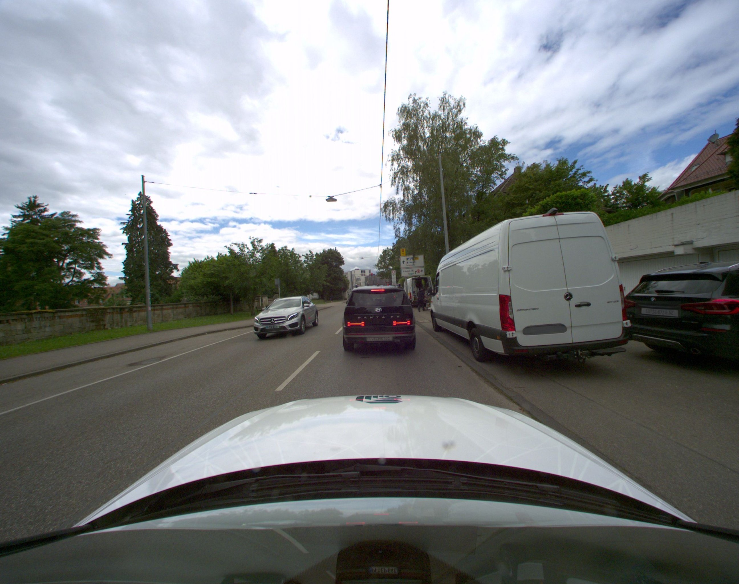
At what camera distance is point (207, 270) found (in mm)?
24729

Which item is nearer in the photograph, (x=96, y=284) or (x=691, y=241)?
(x=691, y=241)

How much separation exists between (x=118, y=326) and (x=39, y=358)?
903cm

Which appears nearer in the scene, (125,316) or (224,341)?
(224,341)

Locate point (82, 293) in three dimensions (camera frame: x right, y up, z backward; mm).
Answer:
(-43686, -412, -41312)

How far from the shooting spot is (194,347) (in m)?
10.0

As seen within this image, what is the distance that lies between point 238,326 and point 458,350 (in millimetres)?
14021

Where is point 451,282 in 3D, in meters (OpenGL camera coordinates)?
(2.04, 0.20, -7.37)

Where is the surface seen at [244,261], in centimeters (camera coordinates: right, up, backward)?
(-1016, 226, -2159)

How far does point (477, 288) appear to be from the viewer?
545 centimetres

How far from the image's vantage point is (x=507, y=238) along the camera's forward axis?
449 cm

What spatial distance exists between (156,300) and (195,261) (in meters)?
5.36

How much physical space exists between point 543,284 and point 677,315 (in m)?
2.12

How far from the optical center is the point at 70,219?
37812 mm

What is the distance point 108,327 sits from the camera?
51.7ft

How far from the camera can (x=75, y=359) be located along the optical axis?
8404mm

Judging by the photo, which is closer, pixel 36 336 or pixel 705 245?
pixel 705 245

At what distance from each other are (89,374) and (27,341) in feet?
31.1

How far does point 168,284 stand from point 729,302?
197 ft

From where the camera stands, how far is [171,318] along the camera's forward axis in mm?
21066

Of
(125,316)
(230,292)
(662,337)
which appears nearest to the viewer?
(662,337)

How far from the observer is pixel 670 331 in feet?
14.2

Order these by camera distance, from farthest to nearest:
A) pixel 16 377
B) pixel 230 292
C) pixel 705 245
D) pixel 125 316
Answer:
pixel 230 292, pixel 125 316, pixel 705 245, pixel 16 377
